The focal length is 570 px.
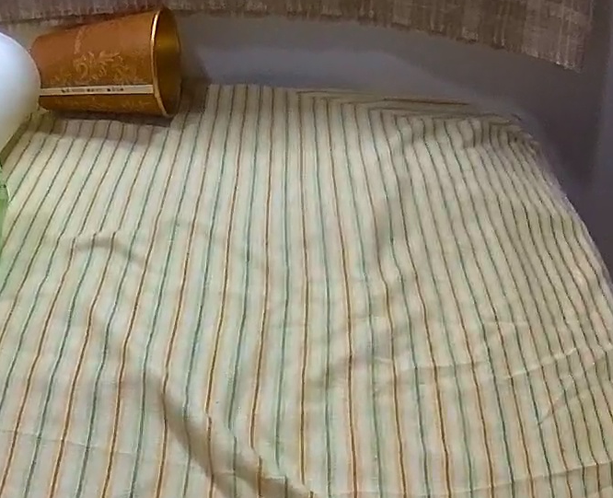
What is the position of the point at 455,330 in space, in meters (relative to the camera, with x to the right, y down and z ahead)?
(0.067, 0.033, 0.246)

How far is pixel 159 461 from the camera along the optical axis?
0.179 meters

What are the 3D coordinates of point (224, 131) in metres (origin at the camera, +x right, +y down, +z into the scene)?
(-0.048, -0.073, 0.340)

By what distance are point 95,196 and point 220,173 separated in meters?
0.069

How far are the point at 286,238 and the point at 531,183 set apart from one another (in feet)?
0.592

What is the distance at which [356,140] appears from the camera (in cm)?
34.1

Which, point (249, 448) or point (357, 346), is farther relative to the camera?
point (357, 346)

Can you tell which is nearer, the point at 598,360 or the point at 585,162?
the point at 598,360

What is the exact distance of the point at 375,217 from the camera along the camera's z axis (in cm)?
29.1

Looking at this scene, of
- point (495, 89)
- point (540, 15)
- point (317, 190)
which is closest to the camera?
point (317, 190)

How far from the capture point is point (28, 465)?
168mm

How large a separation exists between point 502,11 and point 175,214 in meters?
0.267

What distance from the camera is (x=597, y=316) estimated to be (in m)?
0.277

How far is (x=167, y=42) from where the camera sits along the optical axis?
0.326m

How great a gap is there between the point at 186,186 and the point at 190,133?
55mm

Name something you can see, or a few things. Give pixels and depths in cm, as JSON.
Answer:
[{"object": "striped cloth", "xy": [238, 314], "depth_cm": 23.4}]

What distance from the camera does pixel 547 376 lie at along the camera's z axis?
23.7cm

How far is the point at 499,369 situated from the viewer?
0.234 meters
